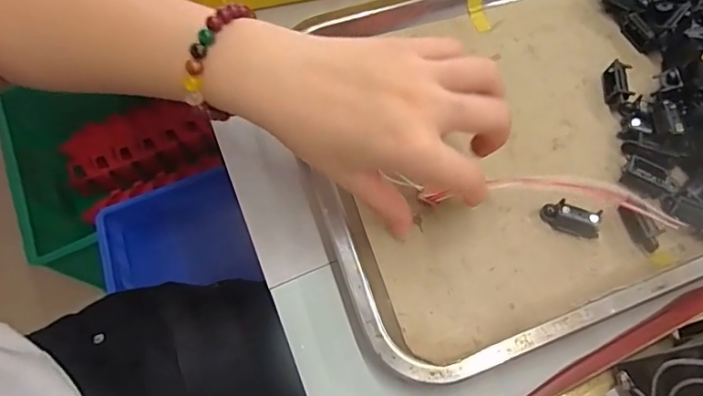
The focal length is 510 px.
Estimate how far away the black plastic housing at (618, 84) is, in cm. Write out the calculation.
Edge pixels: (611, 62), (621, 107)
Physical span ≈ 3.3 cm
Apparent span = sqrt((621 - 611)^2 + (107 - 62)^2) = 46 px
Distance from the camera = focal length * physical span / apparent span = 510 * 3.3 / 46 = 36.6 cm
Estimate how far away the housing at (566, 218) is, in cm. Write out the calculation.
Edge pixels: (540, 208), (599, 230)
Physical span ≈ 3.9 cm
Apparent span = sqrt((599 - 540)^2 + (230 - 208)^2) = 63 px
Distance from the camera = focal length * physical span / apparent span = 510 * 3.9 / 63 = 31.6 cm
